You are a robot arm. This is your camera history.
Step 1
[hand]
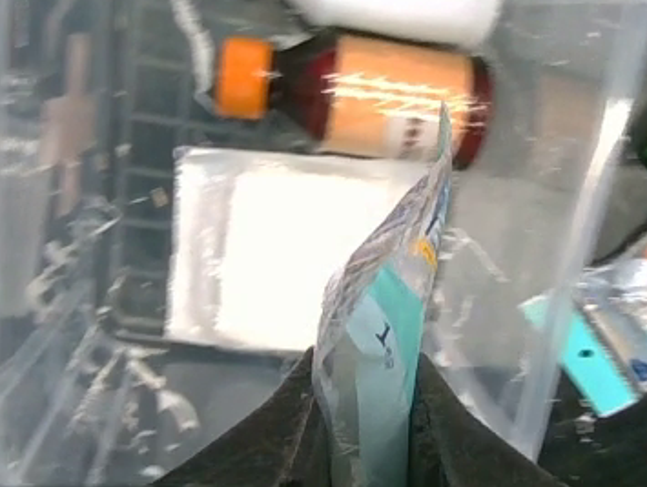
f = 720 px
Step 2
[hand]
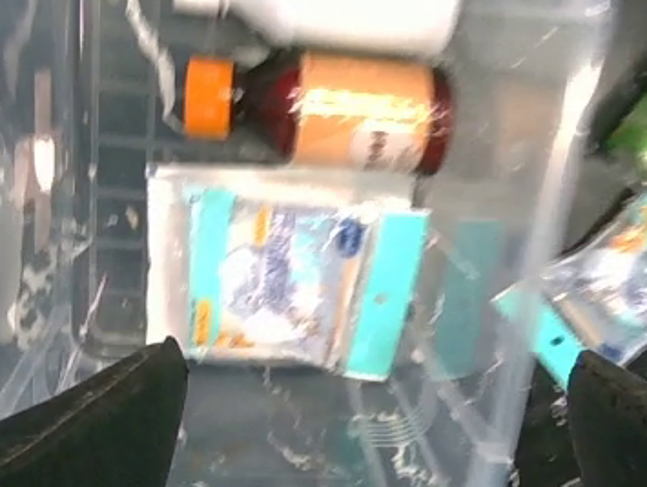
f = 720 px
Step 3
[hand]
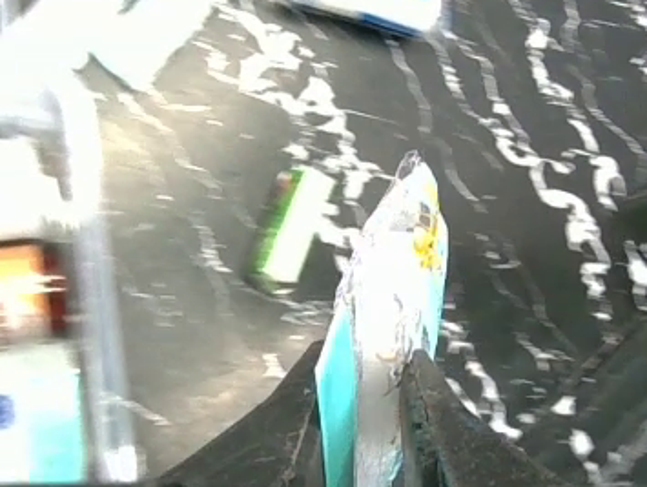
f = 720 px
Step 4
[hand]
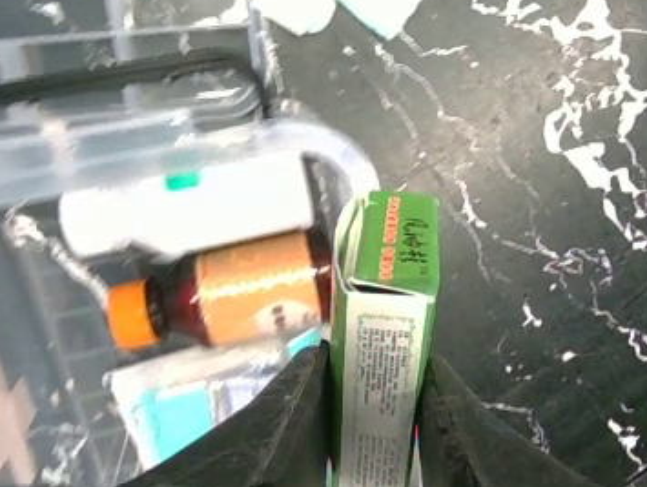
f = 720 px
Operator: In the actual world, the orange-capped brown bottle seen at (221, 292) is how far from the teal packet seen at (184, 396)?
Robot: 49 mm.
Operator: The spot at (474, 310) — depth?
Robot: 366 mm.
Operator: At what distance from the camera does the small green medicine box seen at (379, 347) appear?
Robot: 117 mm.
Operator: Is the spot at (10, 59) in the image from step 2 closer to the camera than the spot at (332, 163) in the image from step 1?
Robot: Yes.
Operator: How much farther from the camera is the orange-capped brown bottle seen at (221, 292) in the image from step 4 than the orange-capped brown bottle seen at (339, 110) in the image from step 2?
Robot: 42 mm.
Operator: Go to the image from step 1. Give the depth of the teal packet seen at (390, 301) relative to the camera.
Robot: 105 mm.
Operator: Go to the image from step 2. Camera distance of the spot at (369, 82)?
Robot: 264 mm.
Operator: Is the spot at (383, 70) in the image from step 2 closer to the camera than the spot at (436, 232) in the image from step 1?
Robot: No.
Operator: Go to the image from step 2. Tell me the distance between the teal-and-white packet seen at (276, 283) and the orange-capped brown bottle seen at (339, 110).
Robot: 73 mm.
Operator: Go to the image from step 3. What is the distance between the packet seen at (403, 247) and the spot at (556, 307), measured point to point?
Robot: 339 mm.
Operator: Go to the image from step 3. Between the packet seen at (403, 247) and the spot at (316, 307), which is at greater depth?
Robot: The spot at (316, 307).
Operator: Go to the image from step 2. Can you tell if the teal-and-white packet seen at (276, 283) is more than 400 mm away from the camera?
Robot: No.
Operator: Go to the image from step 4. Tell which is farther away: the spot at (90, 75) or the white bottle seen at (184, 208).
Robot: The white bottle seen at (184, 208).
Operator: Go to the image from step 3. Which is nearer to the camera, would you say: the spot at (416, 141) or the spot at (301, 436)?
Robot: The spot at (301, 436).
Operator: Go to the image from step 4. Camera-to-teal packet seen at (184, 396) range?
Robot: 311 mm.
